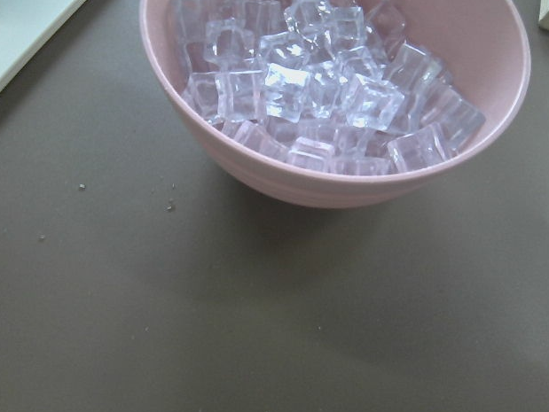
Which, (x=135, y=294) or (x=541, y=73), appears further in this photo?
(x=541, y=73)

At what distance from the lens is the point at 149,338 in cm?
23.4

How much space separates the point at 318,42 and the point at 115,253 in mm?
177

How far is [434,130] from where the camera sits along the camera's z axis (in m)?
0.223

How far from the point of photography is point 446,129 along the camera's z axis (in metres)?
0.223

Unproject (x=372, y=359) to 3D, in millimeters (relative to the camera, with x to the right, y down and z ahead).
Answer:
(57, 89, 239)

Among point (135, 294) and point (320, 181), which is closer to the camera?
point (320, 181)

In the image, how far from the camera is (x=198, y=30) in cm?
23.2

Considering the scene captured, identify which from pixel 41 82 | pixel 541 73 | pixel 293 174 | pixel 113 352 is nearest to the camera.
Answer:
pixel 293 174

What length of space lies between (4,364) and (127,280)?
7.6 centimetres

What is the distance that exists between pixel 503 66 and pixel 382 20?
87mm

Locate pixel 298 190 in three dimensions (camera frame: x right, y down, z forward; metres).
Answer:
(0.011, -0.007, 0.184)

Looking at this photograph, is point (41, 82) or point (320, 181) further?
point (41, 82)

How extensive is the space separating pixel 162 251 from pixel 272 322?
0.079 m

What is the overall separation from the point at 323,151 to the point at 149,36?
9.9 cm

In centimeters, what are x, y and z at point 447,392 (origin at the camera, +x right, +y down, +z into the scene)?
(10.0, 10.8, 23.6)

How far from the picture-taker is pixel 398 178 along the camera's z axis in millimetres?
165

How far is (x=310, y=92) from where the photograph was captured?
0.233m

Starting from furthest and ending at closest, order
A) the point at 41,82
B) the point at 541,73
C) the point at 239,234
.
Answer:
1. the point at 541,73
2. the point at 41,82
3. the point at 239,234

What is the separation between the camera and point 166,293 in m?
0.243

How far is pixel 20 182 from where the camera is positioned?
259mm

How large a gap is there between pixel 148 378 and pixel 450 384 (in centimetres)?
17.1

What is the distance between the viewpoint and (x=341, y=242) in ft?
0.863
